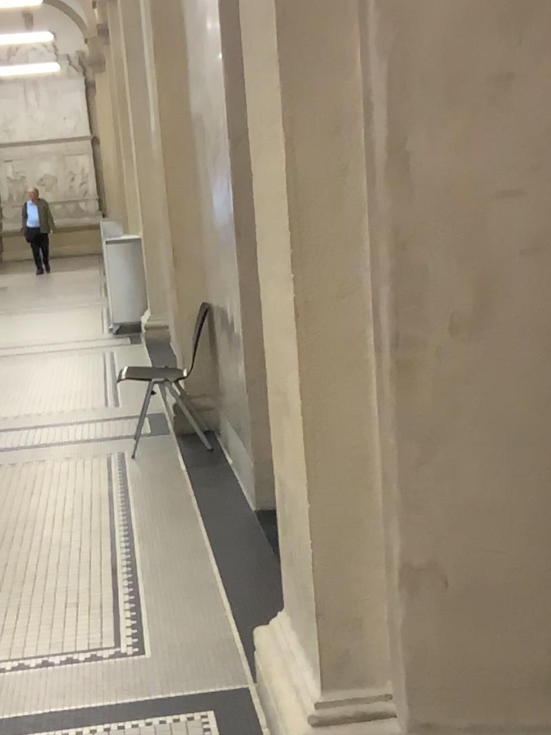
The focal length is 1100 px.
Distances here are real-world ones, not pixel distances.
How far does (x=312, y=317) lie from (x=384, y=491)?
1.42 feet

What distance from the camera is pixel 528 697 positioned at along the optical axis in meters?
2.54

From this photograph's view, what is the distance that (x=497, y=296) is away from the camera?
7.82ft

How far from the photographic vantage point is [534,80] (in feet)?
7.55

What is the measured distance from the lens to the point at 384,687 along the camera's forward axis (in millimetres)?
2662

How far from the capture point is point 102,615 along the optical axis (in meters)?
3.92

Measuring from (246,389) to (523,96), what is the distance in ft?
8.47

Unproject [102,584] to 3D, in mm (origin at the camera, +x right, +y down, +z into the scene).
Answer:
(-677, 848, 4224)

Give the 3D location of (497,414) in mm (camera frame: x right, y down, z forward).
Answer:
(483, 104, 2425)

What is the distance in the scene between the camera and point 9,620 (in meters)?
3.92

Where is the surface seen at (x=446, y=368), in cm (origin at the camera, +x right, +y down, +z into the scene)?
(37, 0, 242)

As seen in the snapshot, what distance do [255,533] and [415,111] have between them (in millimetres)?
2540

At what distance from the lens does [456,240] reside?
7.77 ft

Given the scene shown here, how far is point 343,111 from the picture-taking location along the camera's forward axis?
7.98ft

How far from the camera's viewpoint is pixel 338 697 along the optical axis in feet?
8.77
